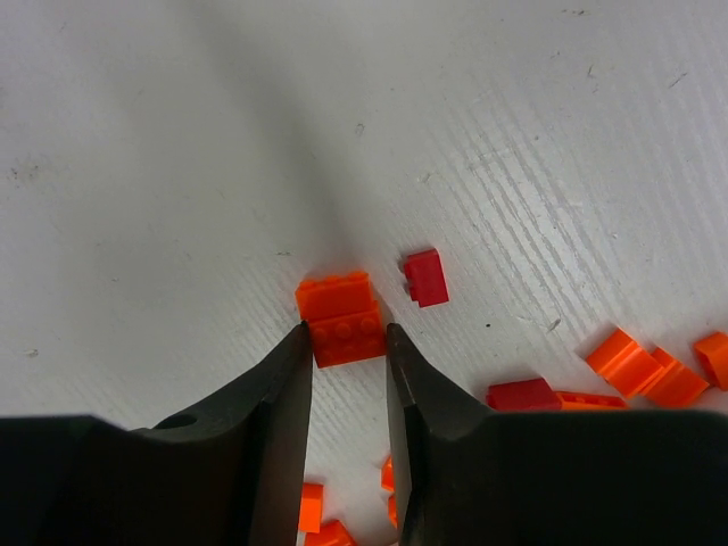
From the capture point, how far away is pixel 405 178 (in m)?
0.137

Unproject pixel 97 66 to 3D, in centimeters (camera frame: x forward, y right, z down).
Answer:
(13.1, -7.9, -6.2)

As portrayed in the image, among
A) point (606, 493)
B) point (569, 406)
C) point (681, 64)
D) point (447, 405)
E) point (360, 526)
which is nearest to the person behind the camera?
point (606, 493)

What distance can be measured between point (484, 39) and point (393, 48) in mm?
26

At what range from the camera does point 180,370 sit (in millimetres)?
158

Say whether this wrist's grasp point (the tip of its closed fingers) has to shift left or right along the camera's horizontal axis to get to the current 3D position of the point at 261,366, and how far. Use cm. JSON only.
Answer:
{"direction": "left", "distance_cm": 1.9}

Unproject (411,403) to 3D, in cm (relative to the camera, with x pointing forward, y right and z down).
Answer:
(8.2, 0.8, 2.3)

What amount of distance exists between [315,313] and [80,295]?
82mm

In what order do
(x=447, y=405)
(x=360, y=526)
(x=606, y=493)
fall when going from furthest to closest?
(x=360, y=526) → (x=447, y=405) → (x=606, y=493)

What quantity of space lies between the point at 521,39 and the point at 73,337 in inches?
6.82

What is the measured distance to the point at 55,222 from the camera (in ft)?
0.474

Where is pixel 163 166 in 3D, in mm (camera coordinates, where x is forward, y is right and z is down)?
(138, -63, -34)

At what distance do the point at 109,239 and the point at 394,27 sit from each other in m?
0.110

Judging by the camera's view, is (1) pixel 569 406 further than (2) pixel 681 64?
Yes

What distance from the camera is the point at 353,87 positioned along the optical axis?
130 millimetres

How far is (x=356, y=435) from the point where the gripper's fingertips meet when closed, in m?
0.041

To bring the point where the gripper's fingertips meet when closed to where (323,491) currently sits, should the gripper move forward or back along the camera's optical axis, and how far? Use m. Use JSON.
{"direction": "forward", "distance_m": 0.022}

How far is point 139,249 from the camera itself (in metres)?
0.146

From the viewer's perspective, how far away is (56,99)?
0.134 metres

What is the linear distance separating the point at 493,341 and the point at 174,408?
4.57 inches

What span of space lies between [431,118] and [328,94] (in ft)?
0.102

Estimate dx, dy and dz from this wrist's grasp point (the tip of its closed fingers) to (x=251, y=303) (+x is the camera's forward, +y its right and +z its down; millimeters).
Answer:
(1, -33, -10)

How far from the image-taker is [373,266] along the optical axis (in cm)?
14.5

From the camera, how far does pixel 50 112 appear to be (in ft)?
0.442

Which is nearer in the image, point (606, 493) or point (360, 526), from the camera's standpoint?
point (606, 493)

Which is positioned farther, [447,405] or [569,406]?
[569,406]

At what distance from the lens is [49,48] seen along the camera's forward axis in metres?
0.130
